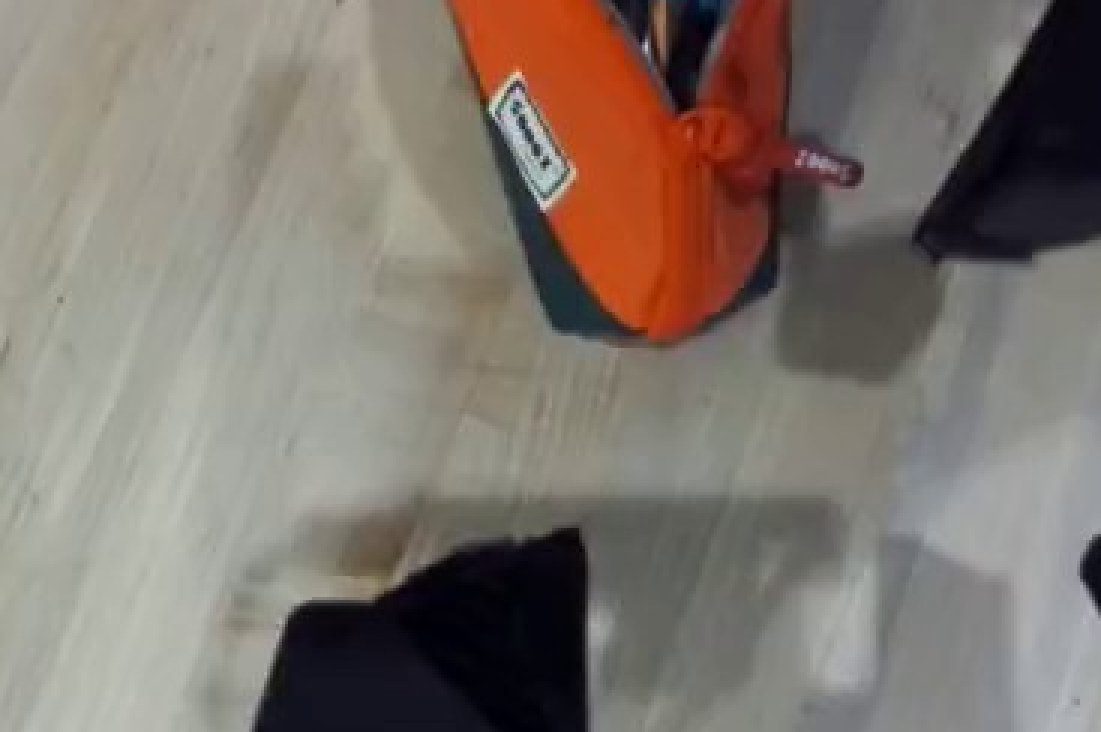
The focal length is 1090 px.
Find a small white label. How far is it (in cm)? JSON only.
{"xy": [544, 163], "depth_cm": 32.2}
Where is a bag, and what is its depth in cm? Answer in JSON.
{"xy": [637, 178], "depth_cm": 29.2}
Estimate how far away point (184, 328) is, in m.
0.36
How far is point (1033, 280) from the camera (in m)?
0.37
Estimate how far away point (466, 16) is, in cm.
33.0
